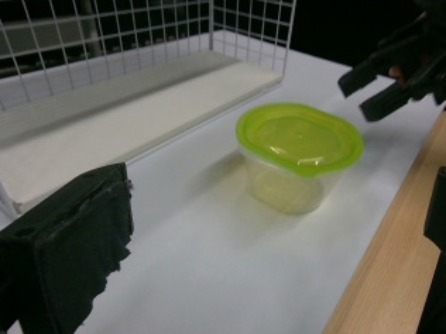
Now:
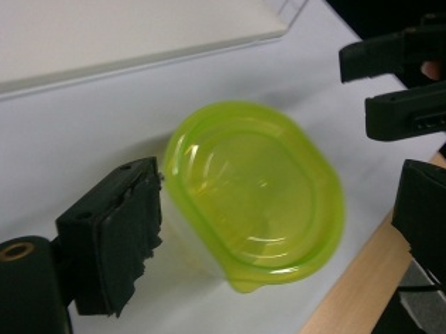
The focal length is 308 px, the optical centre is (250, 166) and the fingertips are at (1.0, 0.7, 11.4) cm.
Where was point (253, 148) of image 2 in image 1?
[286, 123]
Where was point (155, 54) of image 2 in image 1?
[206, 114]
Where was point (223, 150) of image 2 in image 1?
[268, 129]
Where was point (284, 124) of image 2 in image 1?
[297, 108]
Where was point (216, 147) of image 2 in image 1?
[264, 128]
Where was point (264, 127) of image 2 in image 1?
[287, 113]
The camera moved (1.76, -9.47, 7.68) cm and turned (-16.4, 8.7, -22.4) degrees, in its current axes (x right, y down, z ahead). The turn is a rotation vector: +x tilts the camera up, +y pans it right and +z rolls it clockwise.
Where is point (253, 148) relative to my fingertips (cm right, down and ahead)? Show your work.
Match in image 1: (286, 123)
Lens distortion: small
With the camera's turn undone = (286, 123) rotated by (16.4, -8.7, 22.4) degrees = (273, 39)
Shift in y = 39 - 148 = -109 px
Pixels from centre = 39 - 166 = -127 px
Depth = (focal length · move down - pixels from centre · move ahead) / shift = (308 · (-9.47) - (-127) · 7.68) / (-109) = (-2916.76 - (-975.36)) / (-109) = -1941.4 / (-109) = 17.8 cm
Right of the camera = (x - centre x) · depth / focal length = (253 - 250) · 17.8 / 308 = 0.2 cm
Down from the camera = (y - centre y) · depth / focal length = (148 - 166) · 17.8 / 308 = -1.0 cm
Offset = (right, down, depth) - fingertips = (0.2, -1.0, 17.8) - (1.0, 0.7, 11.4) = (-0.8, -1.7, 6.4) cm
Between the fingers? no
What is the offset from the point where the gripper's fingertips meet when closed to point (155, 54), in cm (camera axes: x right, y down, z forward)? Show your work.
Match in image 1: (206, 114)
Lens distortion: small
With the camera's turn undone = (206, 114) rotated by (16.4, -8.7, 22.4) degrees = (196, -10)
Shift in y = -10 - 54 = -64 px
Pixels from centre = -10 - 166 = -176 px
Depth = (focal length · move down - pixels from centre · move ahead) / shift = (308 · (-9.47) - (-176) · 7.68) / (-64) = (-2916.76 - (-1351.68)) / (-64) = -1565.08 / (-64) = 24.5 cm
Right of the camera = (x - centre x) · depth / focal length = (155 - 250) · 24.5 / 308 = -7.6 cm
Down from the camera = (y - centre y) · depth / focal length = (54 - 166) · 24.5 / 308 = -8.9 cm
Offset = (right, down, depth) - fingertips = (-7.6, -8.9, 24.5) - (1.0, 0.7, 11.4) = (-8.6, -9.6, 13.1) cm
Between the fingers? no
